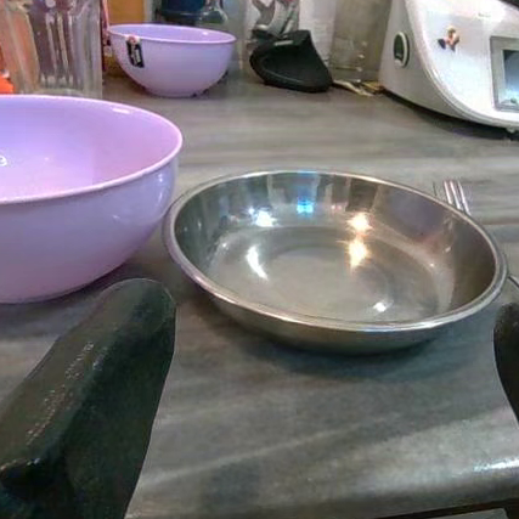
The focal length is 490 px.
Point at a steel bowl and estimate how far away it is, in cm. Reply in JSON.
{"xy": [334, 253], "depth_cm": 26.7}
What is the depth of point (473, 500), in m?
0.167
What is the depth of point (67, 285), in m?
0.190
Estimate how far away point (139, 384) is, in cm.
7.9
